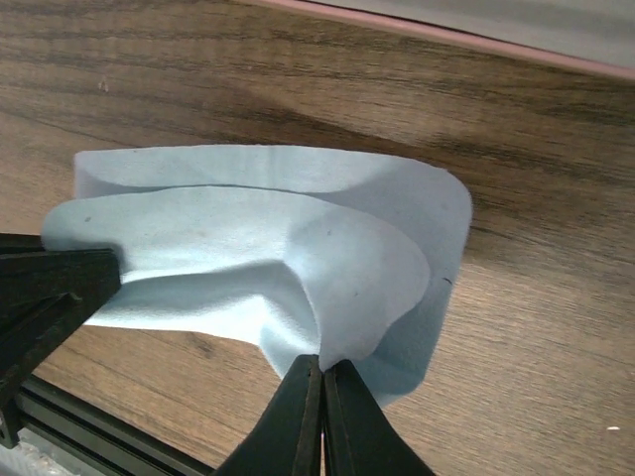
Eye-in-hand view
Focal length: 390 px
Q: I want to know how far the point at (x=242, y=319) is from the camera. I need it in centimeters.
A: The depth is 13.1 centimeters.
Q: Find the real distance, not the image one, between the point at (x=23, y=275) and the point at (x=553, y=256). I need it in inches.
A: Somewhere around 5.7 inches.
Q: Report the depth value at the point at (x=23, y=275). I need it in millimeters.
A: Somewhere near 99 millimeters.
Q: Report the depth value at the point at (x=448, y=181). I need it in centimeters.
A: Maybe 10.9 centimeters.
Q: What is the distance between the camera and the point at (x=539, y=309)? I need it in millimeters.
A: Around 117 millimeters.
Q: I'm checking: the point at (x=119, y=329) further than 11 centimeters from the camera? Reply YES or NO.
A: YES.
